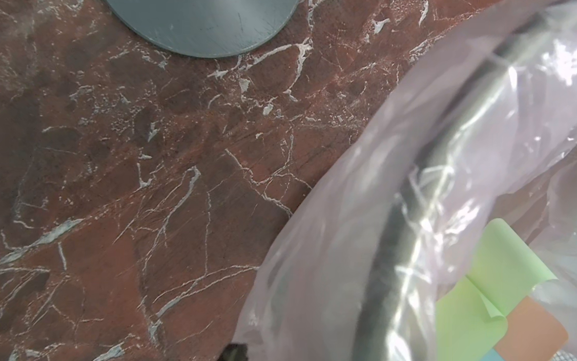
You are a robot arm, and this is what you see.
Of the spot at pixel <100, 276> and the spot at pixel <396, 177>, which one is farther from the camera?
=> spot at pixel <100, 276>
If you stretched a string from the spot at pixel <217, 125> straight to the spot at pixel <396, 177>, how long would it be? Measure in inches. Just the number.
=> 11.0
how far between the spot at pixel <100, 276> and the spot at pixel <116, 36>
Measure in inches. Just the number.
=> 7.8
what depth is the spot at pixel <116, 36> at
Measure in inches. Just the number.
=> 12.7
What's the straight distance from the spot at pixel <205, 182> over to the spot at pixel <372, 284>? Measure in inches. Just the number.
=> 10.9
